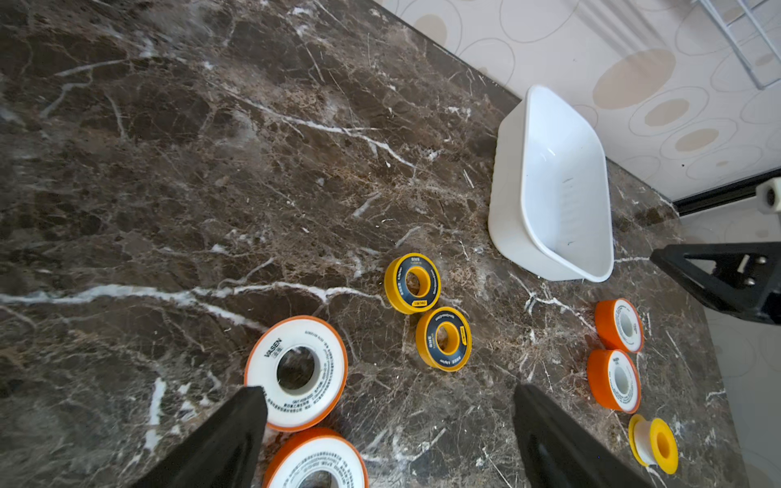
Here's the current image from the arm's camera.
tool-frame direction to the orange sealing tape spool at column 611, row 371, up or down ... down
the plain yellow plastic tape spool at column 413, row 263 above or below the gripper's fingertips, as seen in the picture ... above
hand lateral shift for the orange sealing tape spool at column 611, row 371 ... right 29 cm
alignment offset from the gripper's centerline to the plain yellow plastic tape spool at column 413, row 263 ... right 3 cm / down 5 cm
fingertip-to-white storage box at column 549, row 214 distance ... 42 cm
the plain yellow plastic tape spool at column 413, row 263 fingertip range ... 18 cm
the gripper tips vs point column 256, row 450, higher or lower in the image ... higher
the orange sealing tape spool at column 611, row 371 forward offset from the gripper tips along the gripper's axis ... 18 cm
